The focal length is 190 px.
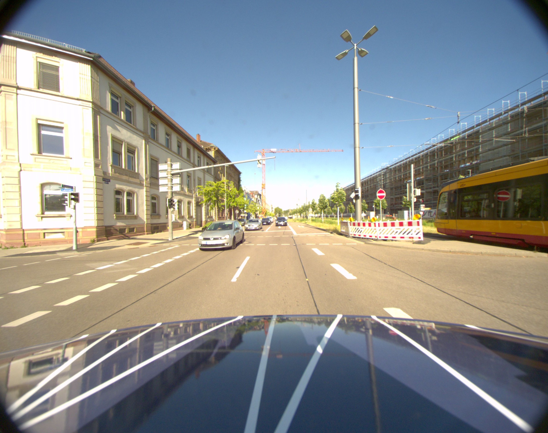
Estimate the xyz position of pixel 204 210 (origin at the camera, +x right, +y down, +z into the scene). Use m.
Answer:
(-11.41, -1.33, 31.18)

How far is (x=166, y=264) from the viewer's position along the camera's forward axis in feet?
24.0

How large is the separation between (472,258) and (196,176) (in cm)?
2946

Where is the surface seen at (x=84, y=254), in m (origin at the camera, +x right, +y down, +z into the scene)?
(-10.07, 1.88, 10.16)

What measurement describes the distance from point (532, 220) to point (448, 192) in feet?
13.1

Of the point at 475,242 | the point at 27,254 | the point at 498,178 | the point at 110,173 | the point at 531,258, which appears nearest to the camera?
the point at 531,258

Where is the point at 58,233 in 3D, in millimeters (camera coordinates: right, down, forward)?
(-13483, 938, 11966)

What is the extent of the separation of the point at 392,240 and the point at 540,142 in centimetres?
4608

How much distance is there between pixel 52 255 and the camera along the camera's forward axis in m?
9.92

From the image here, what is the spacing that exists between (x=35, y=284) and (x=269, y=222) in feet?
105

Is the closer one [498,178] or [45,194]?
[498,178]

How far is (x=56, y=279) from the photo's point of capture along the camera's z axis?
5.79 m

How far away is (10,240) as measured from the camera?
1099 centimetres

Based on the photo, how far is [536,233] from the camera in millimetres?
6668

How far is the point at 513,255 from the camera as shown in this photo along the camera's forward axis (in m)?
6.50

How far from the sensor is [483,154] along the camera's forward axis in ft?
134

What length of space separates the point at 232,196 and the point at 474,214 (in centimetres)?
2981

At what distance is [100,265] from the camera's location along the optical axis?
24.6 ft

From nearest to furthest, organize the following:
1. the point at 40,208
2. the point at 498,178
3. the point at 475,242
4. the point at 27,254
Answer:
the point at 498,178 → the point at 475,242 → the point at 27,254 → the point at 40,208

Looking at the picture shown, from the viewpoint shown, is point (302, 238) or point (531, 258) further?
point (302, 238)

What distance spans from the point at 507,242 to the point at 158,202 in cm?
2452

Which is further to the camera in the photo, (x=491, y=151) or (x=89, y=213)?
(x=491, y=151)

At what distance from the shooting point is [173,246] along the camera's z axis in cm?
1238
